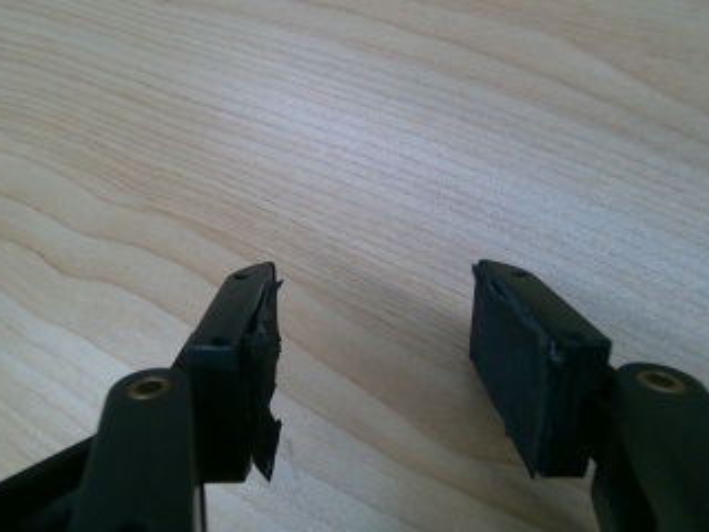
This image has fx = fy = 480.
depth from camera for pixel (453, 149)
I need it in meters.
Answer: 0.137 meters
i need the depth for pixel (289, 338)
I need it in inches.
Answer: 5.2 inches
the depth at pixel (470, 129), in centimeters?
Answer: 13.7 centimeters
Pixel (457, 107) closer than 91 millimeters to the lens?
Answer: No
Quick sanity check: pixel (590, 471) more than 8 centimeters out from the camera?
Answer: Yes
